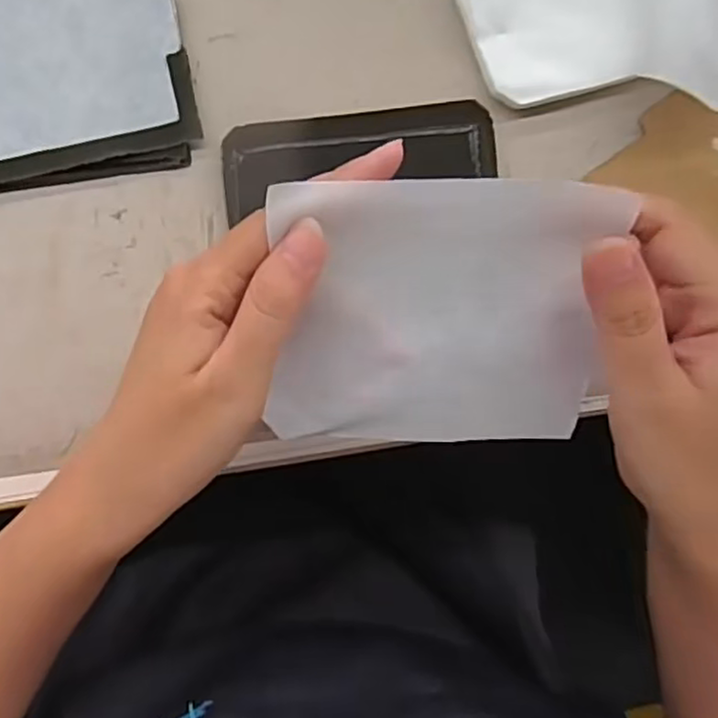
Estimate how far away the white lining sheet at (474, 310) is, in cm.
25.6
